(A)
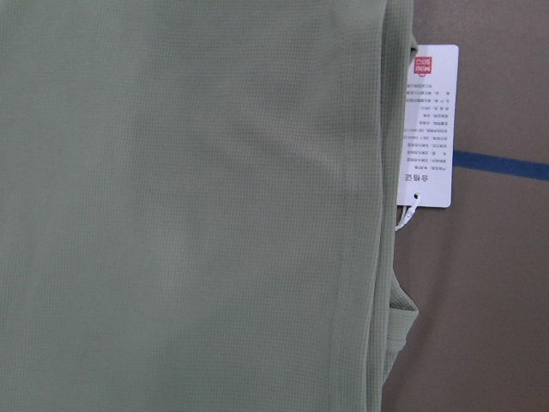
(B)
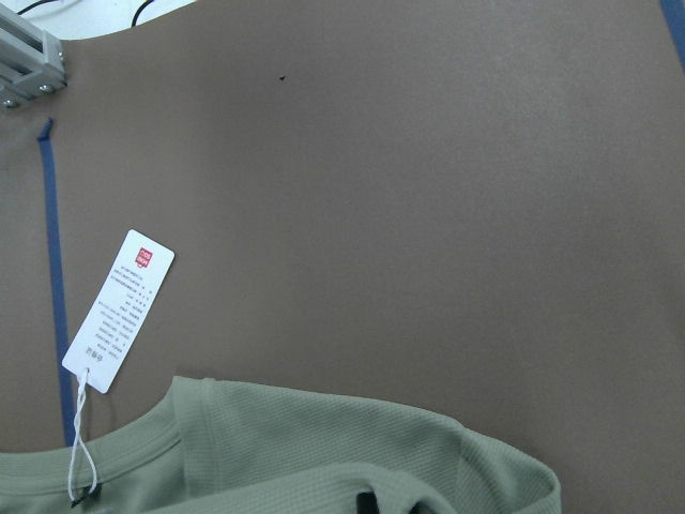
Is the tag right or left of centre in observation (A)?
Right
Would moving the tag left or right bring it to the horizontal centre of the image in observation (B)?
Right
